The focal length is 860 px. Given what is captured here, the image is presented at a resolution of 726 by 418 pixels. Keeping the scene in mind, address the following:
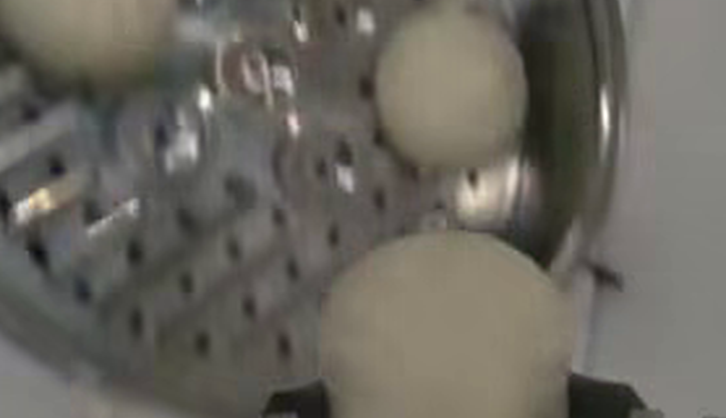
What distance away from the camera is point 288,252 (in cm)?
38.2

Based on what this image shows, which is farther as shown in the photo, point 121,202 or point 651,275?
point 651,275

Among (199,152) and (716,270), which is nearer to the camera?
(199,152)

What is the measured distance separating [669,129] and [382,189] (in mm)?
306

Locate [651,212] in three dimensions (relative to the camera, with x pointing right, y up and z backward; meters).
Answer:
(0.207, -0.003, -0.606)

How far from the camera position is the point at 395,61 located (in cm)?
39.0

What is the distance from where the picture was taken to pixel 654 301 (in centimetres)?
57.7

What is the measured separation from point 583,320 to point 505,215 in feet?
0.821

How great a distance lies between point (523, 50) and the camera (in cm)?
40.5

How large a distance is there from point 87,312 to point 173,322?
3.4 centimetres

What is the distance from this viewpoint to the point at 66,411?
18.59 inches

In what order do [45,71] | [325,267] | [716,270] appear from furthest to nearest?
[716,270] > [325,267] > [45,71]

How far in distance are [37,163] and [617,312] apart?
41.6cm

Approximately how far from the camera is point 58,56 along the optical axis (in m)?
0.337

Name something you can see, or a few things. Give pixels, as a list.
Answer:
- baozi (445, 353)

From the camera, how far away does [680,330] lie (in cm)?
54.9

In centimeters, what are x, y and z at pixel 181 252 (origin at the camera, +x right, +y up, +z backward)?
(-7.5, -1.8, -36.4)

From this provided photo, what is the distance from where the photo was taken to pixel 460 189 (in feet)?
1.337
